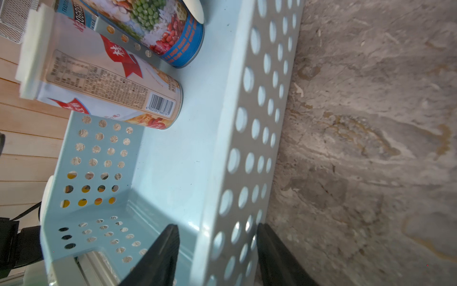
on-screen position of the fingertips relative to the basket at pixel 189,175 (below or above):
below
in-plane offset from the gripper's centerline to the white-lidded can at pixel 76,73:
4.1 in to the left; 3.0 in up
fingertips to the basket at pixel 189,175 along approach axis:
3.0 in
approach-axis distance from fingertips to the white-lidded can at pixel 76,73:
2.4 in
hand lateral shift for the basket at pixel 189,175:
1.3 in to the left
